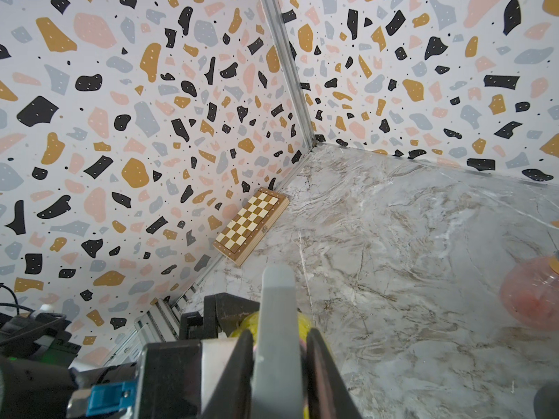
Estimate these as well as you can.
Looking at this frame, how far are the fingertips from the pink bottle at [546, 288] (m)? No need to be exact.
0.43 m
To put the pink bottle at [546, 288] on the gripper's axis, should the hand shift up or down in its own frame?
down
